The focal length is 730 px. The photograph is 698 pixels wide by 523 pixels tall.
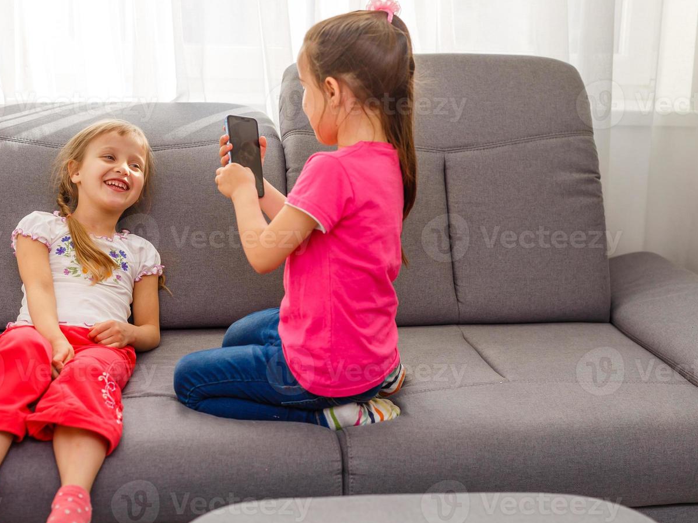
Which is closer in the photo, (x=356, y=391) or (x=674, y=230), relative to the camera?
(x=356, y=391)

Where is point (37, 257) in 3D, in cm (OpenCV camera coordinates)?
(-71, -1, 163)

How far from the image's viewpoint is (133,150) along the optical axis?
5.73 ft

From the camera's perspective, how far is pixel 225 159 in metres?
1.50

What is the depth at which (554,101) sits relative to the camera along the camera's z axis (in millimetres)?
2057

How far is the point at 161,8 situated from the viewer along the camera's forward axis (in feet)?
7.04

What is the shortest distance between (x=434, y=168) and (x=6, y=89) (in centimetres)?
127

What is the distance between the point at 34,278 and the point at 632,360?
4.51ft

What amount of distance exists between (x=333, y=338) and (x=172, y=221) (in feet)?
2.18

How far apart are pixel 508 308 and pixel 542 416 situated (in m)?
0.56

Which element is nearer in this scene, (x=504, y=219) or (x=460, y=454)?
(x=460, y=454)

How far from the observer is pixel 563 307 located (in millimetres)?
1964

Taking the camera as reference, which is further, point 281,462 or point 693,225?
point 693,225

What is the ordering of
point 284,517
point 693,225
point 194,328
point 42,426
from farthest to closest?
point 693,225 > point 194,328 > point 42,426 > point 284,517

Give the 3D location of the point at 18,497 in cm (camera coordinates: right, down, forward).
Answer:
(-55, 39, 120)

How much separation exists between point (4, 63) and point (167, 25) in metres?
0.48

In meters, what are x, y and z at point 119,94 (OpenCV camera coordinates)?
(-0.70, -0.51, 2.19)

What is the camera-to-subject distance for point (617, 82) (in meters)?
2.49

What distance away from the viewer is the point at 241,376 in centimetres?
141

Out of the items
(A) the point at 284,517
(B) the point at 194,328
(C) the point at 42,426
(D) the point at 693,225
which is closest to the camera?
(A) the point at 284,517

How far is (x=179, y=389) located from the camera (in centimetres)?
143

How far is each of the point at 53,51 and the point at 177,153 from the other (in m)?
0.60

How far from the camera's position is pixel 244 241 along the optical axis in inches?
52.7
